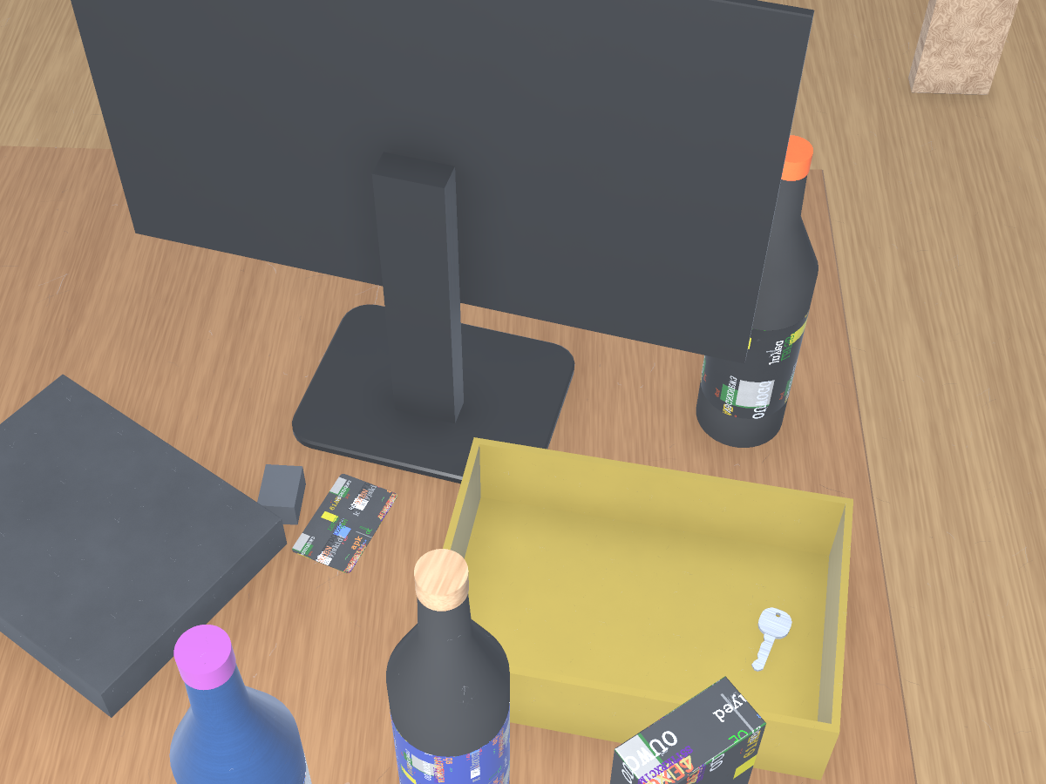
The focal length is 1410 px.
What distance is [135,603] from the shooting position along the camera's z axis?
1.069 metres

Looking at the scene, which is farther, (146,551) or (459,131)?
(146,551)

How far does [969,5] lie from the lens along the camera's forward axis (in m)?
2.628

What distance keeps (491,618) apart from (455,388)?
20.1 cm

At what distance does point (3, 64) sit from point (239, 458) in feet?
6.372

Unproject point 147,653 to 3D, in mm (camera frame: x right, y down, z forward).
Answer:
(-278, 194, 1048)

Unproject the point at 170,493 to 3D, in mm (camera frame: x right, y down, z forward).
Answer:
(-283, 82, 1134)

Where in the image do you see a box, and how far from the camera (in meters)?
(114, 543), 1.103 meters

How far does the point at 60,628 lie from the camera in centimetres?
105.4

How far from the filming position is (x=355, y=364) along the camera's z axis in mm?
1260

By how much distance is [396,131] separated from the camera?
1019 mm

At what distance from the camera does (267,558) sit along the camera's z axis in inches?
44.56

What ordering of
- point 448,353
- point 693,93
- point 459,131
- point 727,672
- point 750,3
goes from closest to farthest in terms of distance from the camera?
point 750,3 → point 693,93 → point 459,131 → point 727,672 → point 448,353

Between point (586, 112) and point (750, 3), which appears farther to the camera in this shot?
point (586, 112)

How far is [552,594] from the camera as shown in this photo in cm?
111.7

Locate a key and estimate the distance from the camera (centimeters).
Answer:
(770, 632), 109.3 centimeters

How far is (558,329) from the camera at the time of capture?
4.274 feet

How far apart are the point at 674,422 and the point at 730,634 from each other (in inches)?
8.47

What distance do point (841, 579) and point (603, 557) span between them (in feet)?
0.642
